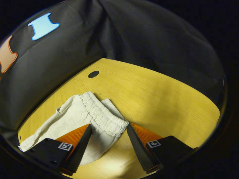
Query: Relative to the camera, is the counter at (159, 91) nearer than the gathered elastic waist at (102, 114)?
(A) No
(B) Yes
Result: (A)
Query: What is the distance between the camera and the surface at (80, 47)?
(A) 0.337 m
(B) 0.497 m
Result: (A)
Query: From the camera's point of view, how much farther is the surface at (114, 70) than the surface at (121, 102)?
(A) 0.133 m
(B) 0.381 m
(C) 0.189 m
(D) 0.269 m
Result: (A)
